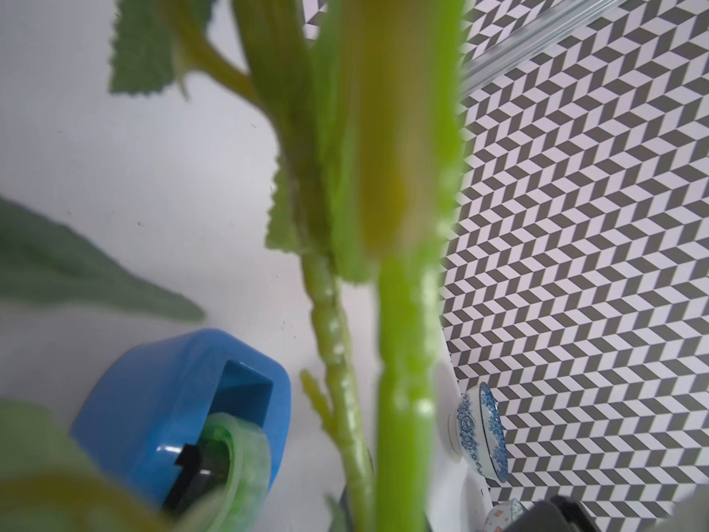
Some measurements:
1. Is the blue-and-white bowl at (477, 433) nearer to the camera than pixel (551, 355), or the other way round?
the blue-and-white bowl at (477, 433)
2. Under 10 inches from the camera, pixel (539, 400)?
no
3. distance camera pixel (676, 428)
18.4 inches
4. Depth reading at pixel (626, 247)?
18.9 inches
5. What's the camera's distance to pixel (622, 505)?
20.0 inches
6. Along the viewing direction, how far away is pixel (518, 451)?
22.9 inches
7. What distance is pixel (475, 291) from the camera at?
23.5 inches
